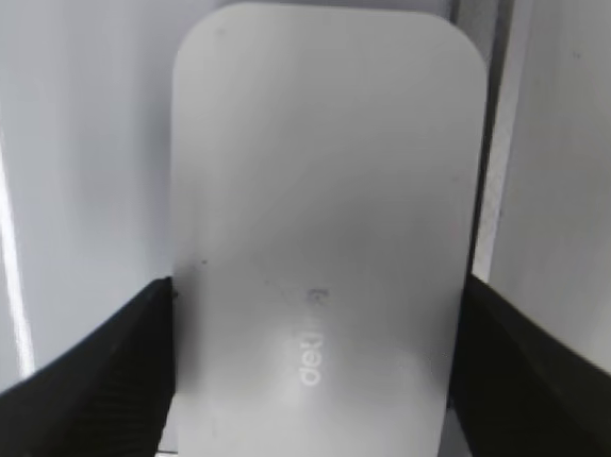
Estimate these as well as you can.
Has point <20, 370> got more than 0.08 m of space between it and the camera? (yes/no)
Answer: Yes.
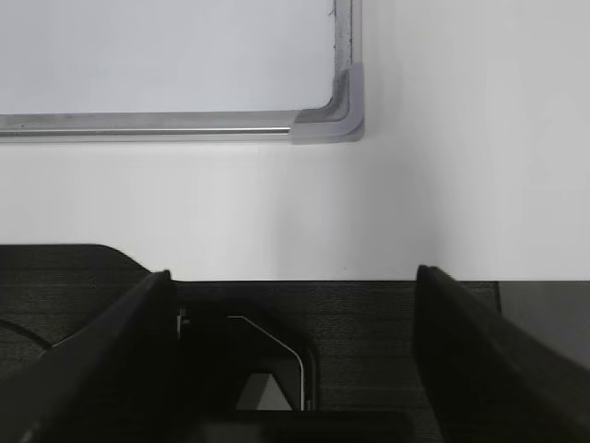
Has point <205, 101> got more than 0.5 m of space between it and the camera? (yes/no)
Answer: No.
